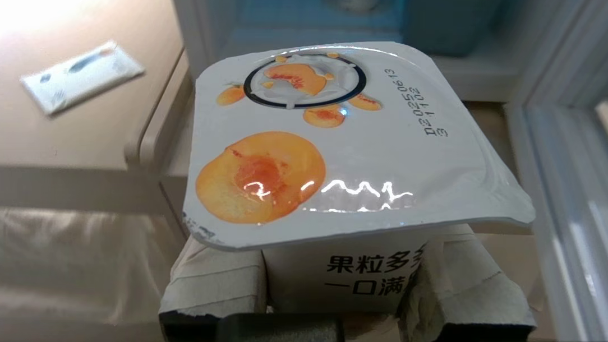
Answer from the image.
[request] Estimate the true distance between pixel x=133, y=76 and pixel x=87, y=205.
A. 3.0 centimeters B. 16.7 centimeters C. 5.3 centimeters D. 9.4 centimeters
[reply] B.
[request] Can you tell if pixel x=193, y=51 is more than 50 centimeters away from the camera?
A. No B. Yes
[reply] A.
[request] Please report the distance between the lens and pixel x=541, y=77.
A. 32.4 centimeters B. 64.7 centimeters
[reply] A.
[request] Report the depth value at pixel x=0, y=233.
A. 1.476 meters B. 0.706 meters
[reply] B.
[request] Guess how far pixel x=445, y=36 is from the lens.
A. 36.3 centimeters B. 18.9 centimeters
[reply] A.
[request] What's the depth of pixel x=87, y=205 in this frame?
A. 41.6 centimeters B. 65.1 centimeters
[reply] A.
